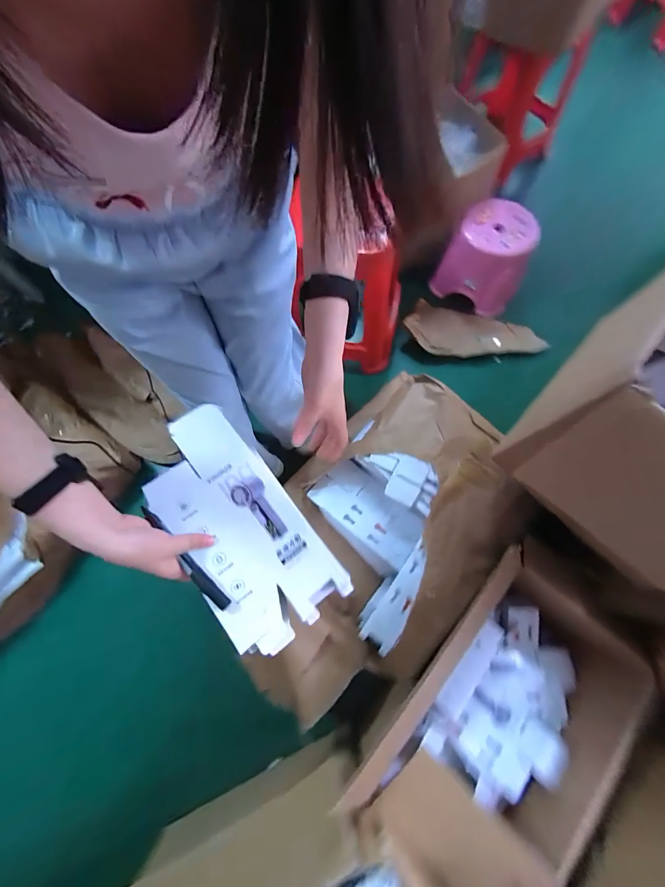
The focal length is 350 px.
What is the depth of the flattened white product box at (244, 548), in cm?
41.9
